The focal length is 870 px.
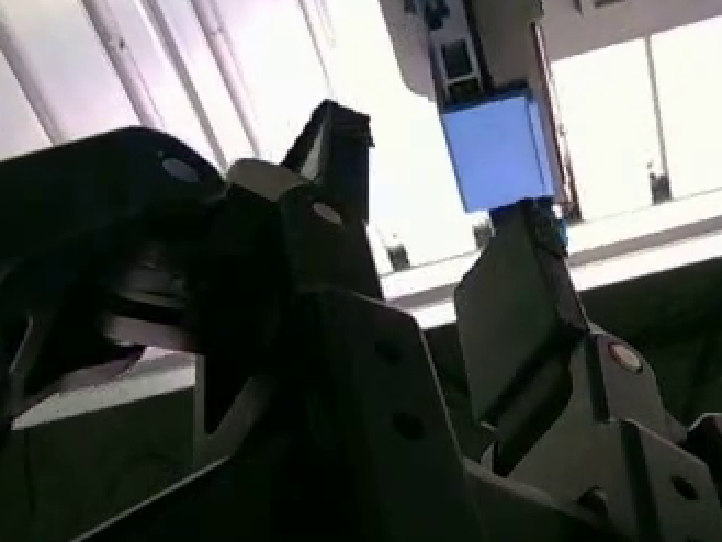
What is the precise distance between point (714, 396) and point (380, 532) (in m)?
1.595

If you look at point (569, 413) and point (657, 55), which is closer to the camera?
point (569, 413)

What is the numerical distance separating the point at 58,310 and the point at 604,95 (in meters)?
0.300

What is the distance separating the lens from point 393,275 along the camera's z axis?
405 mm

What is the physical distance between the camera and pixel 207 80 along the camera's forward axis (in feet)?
1.153

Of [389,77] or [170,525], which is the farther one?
[389,77]

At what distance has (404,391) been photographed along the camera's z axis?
0.088 metres

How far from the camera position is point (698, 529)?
0.291ft

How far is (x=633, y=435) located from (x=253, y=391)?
0.044m

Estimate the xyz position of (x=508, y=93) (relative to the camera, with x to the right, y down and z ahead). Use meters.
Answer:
(0.032, -0.038, 0.185)

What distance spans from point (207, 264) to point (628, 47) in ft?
0.918

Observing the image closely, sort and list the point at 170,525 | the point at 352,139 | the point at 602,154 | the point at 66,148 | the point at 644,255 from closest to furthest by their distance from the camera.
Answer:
the point at 170,525
the point at 66,148
the point at 352,139
the point at 602,154
the point at 644,255

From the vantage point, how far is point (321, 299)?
0.095 meters

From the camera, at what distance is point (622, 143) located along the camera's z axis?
1.204 ft

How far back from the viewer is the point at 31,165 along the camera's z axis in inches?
3.82

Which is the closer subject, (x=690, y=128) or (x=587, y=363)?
(x=587, y=363)

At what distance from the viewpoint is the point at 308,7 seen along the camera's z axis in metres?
0.334

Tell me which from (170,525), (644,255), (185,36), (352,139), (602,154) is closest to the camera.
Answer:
(170,525)

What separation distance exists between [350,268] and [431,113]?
261mm

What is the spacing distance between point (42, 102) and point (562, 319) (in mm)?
288

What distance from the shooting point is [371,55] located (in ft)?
1.132

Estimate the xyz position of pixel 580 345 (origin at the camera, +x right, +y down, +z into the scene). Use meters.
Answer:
(0.032, 0.011, 0.127)

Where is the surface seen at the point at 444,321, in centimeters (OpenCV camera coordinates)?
(4.0, 2.4, 41.7)
